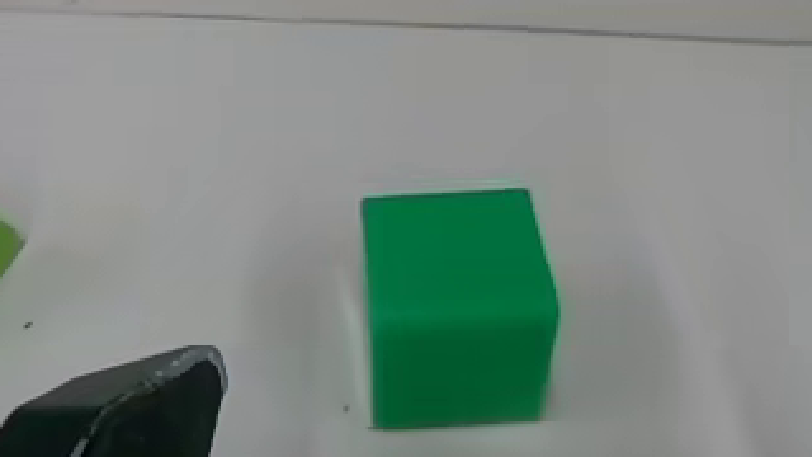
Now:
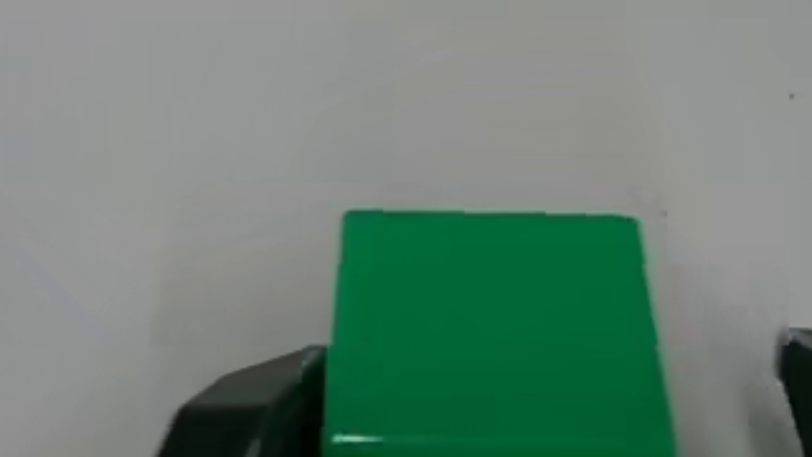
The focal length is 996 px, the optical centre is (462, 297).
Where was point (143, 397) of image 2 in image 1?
[266, 294]
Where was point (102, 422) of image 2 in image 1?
[242, 307]
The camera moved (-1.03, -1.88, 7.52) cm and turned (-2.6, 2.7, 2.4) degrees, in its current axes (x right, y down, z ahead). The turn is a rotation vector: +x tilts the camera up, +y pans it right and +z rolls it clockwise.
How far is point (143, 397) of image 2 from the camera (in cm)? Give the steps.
Same point in image 1: (266, 294)
Lens distortion: small
With the camera's turn undone = (266, 294) rotated by (2.6, -2.7, -2.4) degrees = (216, 258)
Shift in y = 258 - 397 = -139 px
Pixels from centre = 258 - 297 = -39 px
Depth = (focal length * move down - pixels from centre * move ahead) / shift = (996 * (-1.88) - (-39) * 7.52) / (-139) = (-1872.48 - (-293.28)) / (-139) = -1579.2 / (-139) = 11.4 cm
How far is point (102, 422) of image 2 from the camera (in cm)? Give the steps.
Same point in image 1: (242, 307)
Lens distortion: small
With the camera's turn undone = (242, 307) rotated by (2.6, -2.7, -2.4) degrees = (192, 272)
Shift in y = 272 - 422 = -150 px
Pixels from centre = 272 - 297 = -25 px
Depth = (focal length * move down - pixels from centre * move ahead) / shift = (996 * (-1.88) - (-25) * 7.52) / (-150) = (-1872.48 - (-188)) / (-150) = -1684.48 / (-150) = 11.2 cm
